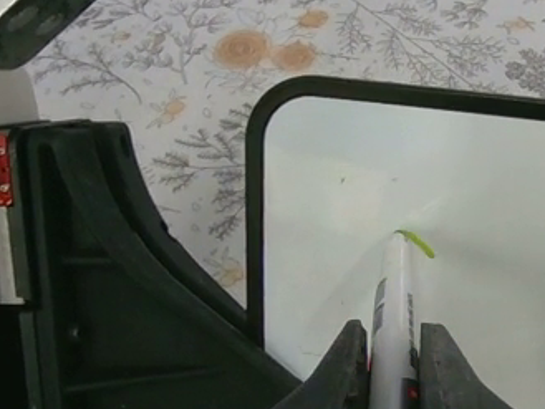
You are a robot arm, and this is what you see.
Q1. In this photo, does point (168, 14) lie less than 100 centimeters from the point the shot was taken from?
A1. yes

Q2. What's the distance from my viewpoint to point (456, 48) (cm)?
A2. 47.8

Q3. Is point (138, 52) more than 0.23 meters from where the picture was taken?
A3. yes

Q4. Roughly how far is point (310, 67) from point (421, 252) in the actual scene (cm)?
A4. 30.6

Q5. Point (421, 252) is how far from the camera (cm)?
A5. 21.0

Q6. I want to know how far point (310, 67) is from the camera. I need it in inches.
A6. 19.5

